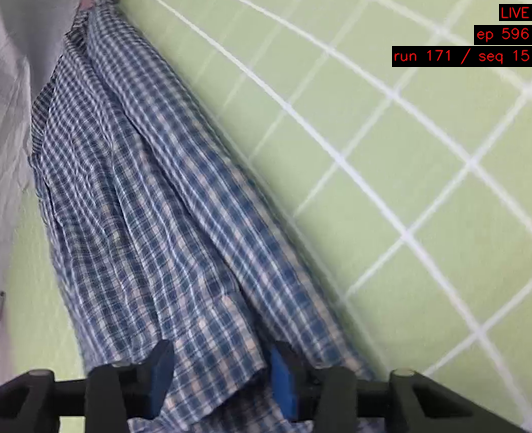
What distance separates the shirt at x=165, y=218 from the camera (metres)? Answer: 0.208 m.
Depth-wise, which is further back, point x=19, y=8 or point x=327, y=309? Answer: Point x=19, y=8.
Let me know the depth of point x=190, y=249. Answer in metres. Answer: 0.179 m.
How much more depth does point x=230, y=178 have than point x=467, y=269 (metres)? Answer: 0.068 m.
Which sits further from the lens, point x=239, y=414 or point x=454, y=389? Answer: Point x=239, y=414.
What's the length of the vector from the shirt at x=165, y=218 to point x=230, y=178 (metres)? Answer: 0.050 m.
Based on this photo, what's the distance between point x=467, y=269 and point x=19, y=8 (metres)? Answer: 0.665 m.
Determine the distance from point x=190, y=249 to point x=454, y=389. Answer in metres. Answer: 0.133 m.
